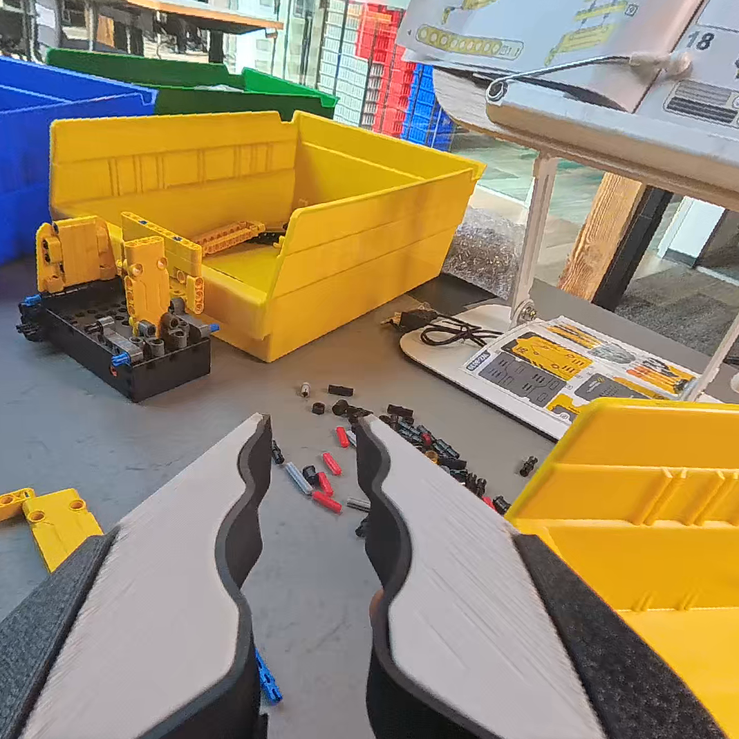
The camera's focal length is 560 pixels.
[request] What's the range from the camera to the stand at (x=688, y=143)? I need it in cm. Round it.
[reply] Maybe 31 centimetres.
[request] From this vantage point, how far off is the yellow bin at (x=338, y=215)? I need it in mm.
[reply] I'd estimate 361 millimetres.
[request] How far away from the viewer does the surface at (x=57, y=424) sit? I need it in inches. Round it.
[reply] It's 11 inches away.
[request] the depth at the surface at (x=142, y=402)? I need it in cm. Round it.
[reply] Close to 31 centimetres.
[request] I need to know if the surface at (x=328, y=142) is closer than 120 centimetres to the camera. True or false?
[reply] True
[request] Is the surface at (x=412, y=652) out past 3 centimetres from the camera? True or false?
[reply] True
